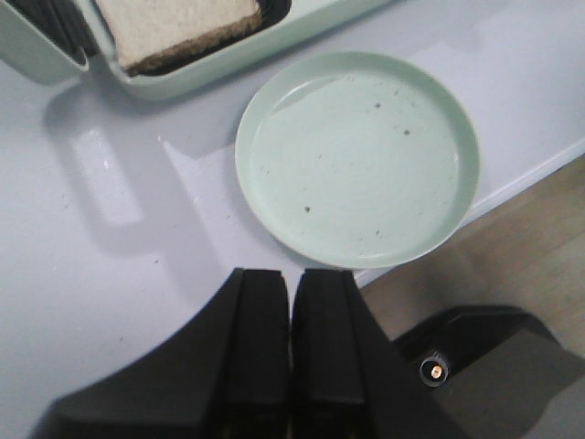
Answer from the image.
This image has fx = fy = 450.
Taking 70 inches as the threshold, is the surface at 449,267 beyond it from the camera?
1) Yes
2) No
2)
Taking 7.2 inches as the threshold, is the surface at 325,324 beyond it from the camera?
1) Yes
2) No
2)
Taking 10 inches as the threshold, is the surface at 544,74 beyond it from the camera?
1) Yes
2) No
1)
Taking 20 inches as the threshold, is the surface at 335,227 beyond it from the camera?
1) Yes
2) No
2)
